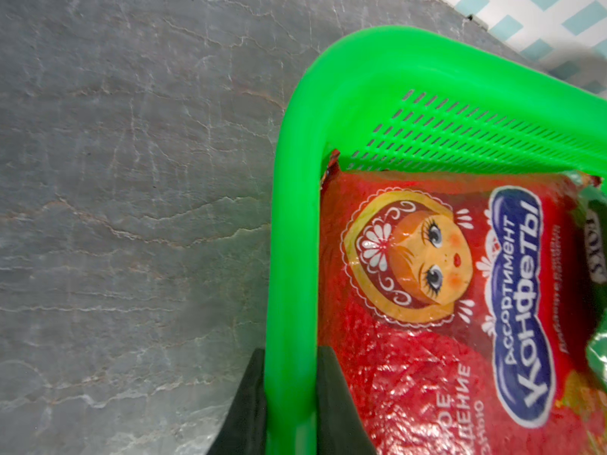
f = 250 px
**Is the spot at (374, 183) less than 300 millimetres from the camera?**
yes

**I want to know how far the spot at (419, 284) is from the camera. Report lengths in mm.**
Close to 132 millimetres.

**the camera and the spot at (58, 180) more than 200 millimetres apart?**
no

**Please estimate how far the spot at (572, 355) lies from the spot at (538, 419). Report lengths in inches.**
Best guess: 1.7 inches.

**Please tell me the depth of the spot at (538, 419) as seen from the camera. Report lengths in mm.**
The depth is 142 millimetres.

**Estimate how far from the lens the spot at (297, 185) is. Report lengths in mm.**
About 81 millimetres.

